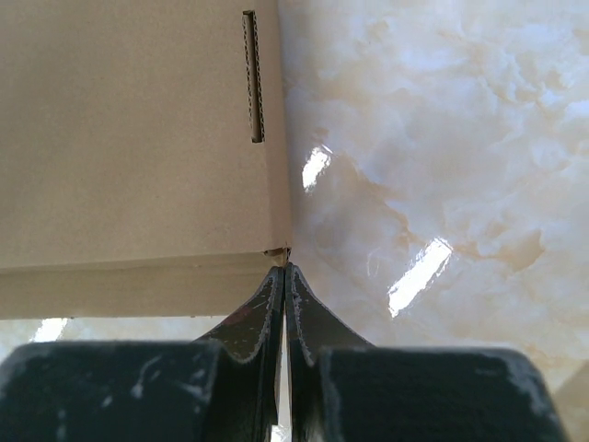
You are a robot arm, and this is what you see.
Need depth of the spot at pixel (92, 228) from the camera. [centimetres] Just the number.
14.5
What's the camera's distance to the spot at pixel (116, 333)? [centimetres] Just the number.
20.6
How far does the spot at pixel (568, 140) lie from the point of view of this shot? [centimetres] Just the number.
15.4
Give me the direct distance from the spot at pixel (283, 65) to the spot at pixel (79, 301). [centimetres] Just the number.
15.2
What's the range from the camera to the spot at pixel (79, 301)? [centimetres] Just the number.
17.7
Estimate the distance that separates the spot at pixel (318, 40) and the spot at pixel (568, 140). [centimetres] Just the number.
11.8
